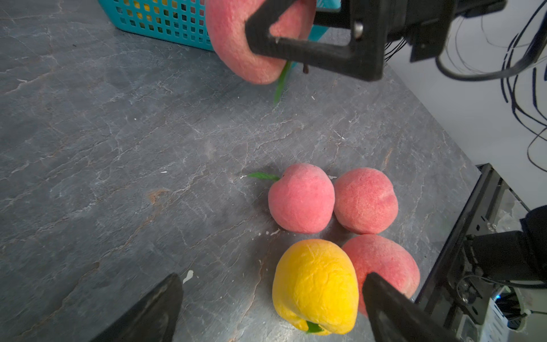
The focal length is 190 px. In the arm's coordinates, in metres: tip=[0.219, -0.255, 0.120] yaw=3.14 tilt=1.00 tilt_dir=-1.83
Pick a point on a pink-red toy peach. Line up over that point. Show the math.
Pink-red toy peach: at (300, 195)
Going straight down, the gripper lands at: (229, 280)
Error right in the image ≈ 0.049 m
Error up in the image ≈ 0.068 m
Image right, in the arm's axes = (cos(yaw), sin(yaw)) = (cos(3.14), sin(3.14)) = (-1.000, 0.002)
Image up, in the arm's axes = (-sin(yaw), cos(yaw)) = (-0.002, -1.000)
Move = error right · image right + error up · image up = 0.049 · (-1.000, 0.002) + 0.068 · (-0.002, -1.000) = (-0.049, -0.068) m
New position = tip + move = (0.219, -0.255) + (-0.049, -0.068) = (0.170, -0.323) m
Length of the move = √((-0.049)² + (-0.068)²) = 0.084 m
Lined up before the move (within 0.02 m)? 0.084 ≥ 0.02, so no
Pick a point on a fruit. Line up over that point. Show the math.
Fruit: at (314, 291)
Going straight down, the gripper lands at: (229, 280)
Error right in the image ≈ 0.051 m
Error up in the image ≈ -0.006 m
Image right, in the arm's axes = (cos(yaw), sin(yaw)) = (cos(3.14), sin(3.14)) = (-1.000, 0.002)
Image up, in the arm's axes = (-sin(yaw), cos(yaw)) = (-0.002, -1.000)
Move = error right · image right + error up · image up = 0.051 · (-1.000, 0.002) + (-0.006) · (-0.002, -1.000) = (-0.051, 0.006) m
New position = tip + move = (0.219, -0.255) + (-0.051, 0.006) = (0.168, -0.249) m
Length of the move = √((-0.051)² + 0.006²) = 0.051 m
Lined up before the move (within 0.02 m)? 0.051 ≥ 0.02, so no
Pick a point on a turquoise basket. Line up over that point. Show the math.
Turquoise basket: at (169, 20)
Going straight down, the gripper lands at: (229, 280)
Error right in the image ≈ -0.115 m
Error up in the image ≈ 0.290 m
Image right, in the arm's axes = (cos(yaw), sin(yaw)) = (cos(3.14), sin(3.14)) = (-1.000, 0.002)
Image up, in the arm's axes = (-sin(yaw), cos(yaw)) = (-0.002, -1.000)
Move = error right · image right + error up · image up = -0.115 · (-1.000, 0.002) + 0.290 · (-0.002, -1.000) = (0.114, -0.290) m
New position = tip + move = (0.219, -0.255) + (0.114, -0.290) = (0.333, -0.545) m
Length of the move = √(0.114² + (-0.290)²) = 0.312 m
Lined up before the move (within 0.02 m)? 0.312 ≥ 0.02, so no
